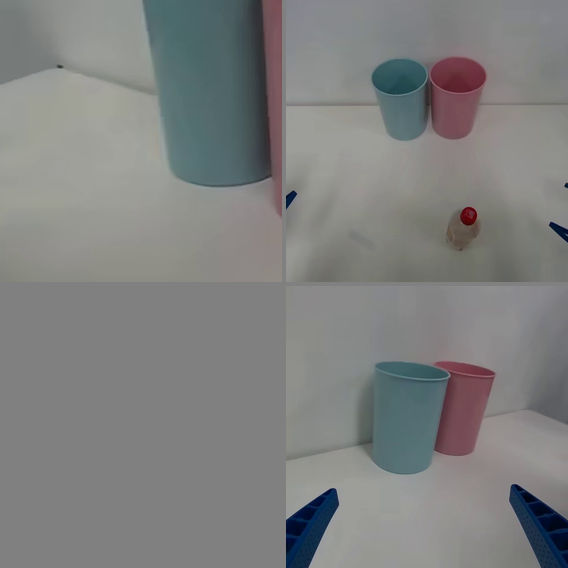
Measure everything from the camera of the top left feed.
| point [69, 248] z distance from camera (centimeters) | 53.2 |
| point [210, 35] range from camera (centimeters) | 53.3 |
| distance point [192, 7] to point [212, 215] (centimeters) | 20.9 |
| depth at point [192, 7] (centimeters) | 52.6 |
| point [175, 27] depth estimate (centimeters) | 54.8 |
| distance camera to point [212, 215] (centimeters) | 55.1 |
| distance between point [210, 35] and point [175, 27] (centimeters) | 3.8 |
